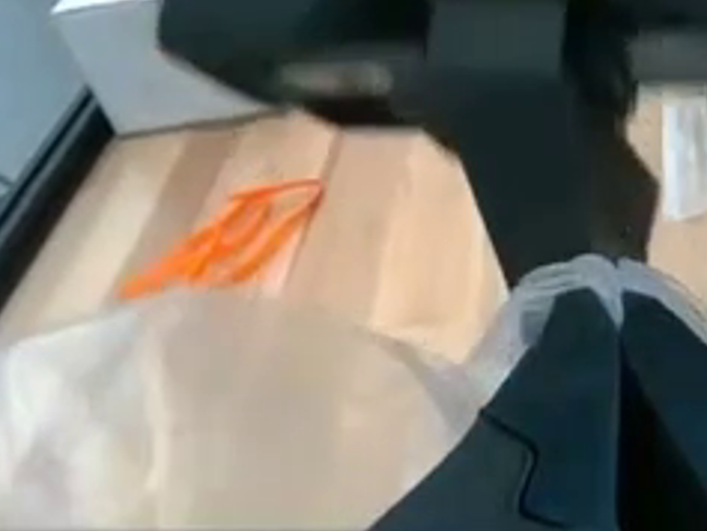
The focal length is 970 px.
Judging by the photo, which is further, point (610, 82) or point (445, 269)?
point (445, 269)

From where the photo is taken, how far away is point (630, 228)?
15.3 centimetres

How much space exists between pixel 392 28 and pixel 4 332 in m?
0.355

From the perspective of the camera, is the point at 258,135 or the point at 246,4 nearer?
the point at 246,4

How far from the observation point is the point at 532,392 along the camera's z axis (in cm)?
7.8

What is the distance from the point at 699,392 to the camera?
7.7 centimetres

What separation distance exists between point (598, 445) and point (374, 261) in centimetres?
35.1

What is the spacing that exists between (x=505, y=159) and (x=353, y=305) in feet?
0.877

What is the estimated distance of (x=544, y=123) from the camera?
5.27 inches

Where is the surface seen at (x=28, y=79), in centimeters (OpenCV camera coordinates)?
(-74.3, -44.1, 238.3)

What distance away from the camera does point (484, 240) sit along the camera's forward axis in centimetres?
40.7

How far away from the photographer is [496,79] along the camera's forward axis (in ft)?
0.442

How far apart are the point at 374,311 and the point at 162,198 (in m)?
0.157

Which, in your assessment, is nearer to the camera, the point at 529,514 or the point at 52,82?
the point at 529,514

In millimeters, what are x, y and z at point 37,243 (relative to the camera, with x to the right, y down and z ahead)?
(-151, -13, 507)

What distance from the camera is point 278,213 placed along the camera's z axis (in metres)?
0.463

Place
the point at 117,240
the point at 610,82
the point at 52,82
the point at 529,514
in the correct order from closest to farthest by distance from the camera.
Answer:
the point at 529,514 → the point at 610,82 → the point at 117,240 → the point at 52,82

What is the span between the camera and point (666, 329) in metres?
0.091

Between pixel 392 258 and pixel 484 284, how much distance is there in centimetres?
4.8

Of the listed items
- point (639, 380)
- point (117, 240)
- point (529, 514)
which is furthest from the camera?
point (117, 240)

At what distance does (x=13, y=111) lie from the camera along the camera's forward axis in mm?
2272

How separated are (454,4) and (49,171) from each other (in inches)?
16.46

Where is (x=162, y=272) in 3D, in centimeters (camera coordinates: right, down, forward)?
(-8.3, 0.2, 45.9)
